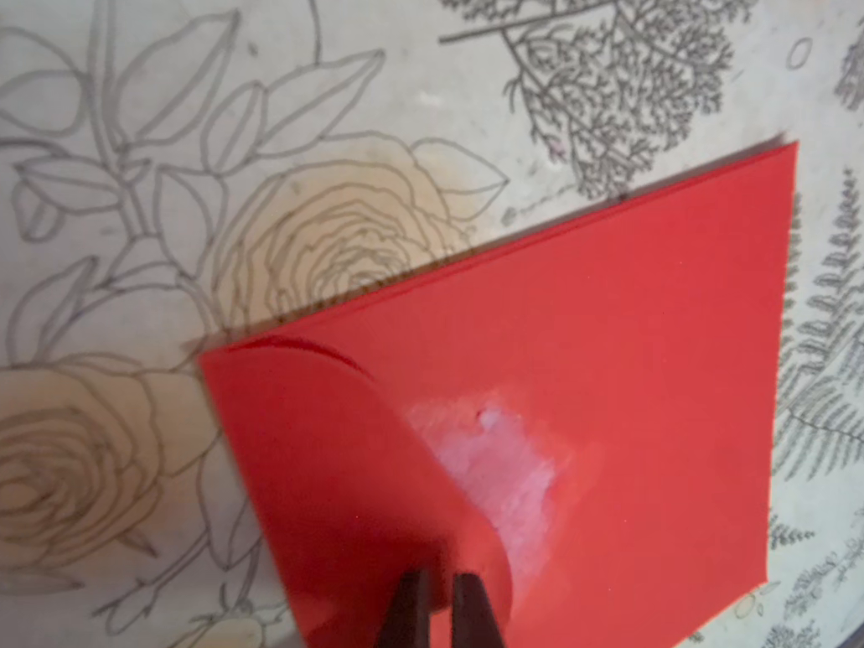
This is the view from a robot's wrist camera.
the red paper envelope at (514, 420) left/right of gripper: Right
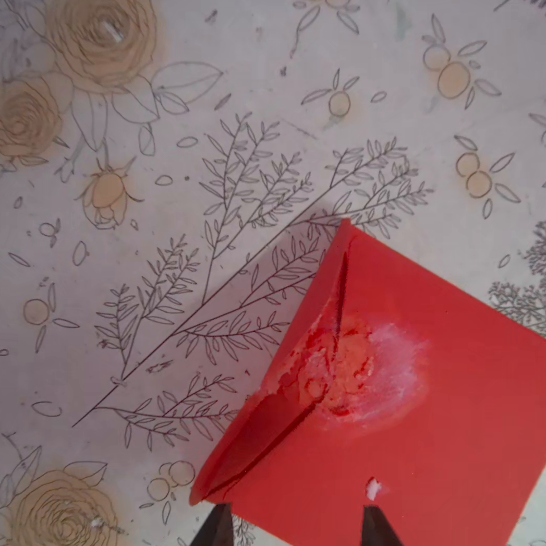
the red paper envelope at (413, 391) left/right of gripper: Right
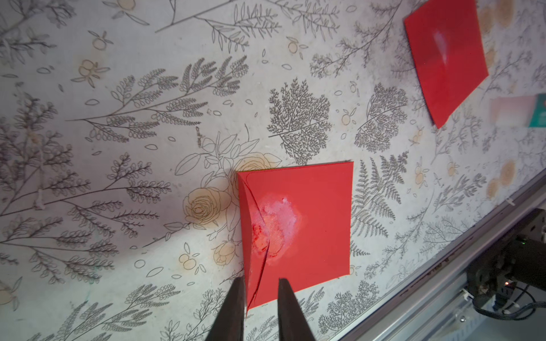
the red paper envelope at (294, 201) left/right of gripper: Right
